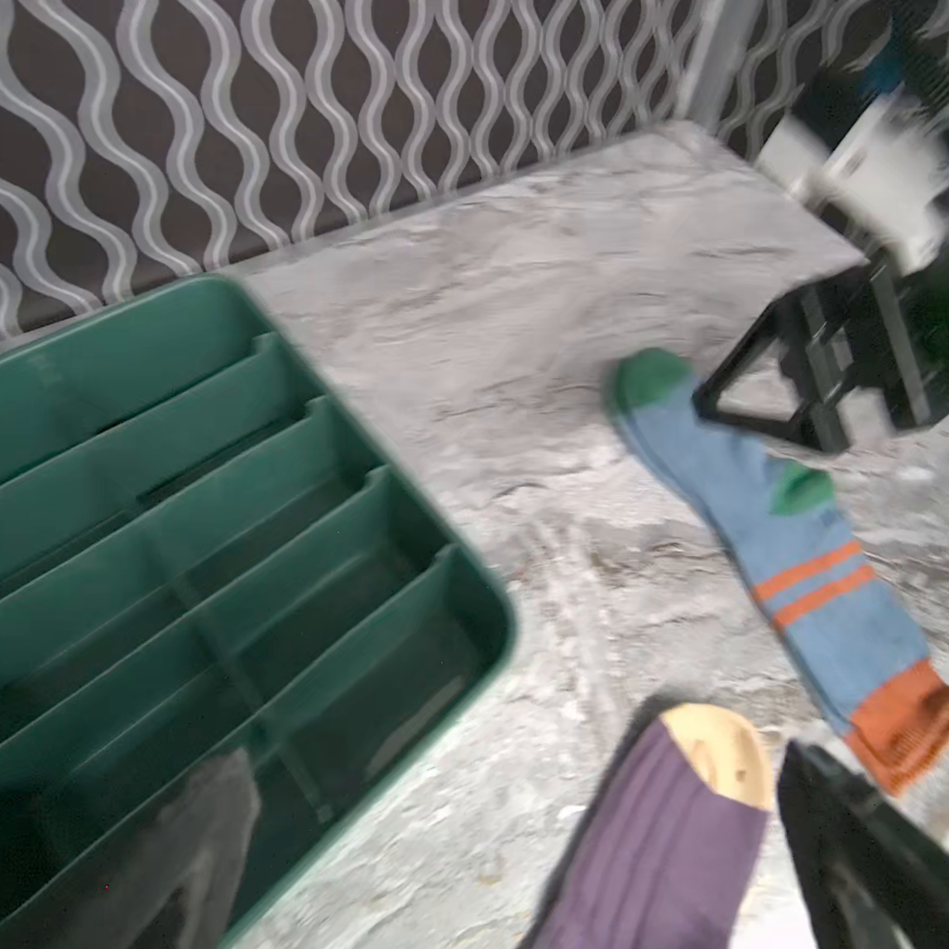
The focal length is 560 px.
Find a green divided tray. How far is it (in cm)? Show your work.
Position in the image: (127, 570)
Edges: (31, 345), (271, 900)
Apparent span = √((271 - 31)² + (900 - 345)²) = 605 px
Real span ≈ 30.8 cm
Depth = focal length · real span / apparent span = 560 · 30.8 / 605 = 28.5 cm
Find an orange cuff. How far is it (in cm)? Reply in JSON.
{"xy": [910, 721], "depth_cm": 35.0}
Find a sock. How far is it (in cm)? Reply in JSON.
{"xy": [767, 501], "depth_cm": 42.3}
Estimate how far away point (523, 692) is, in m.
0.338
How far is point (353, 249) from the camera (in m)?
0.517
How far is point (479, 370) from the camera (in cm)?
46.4
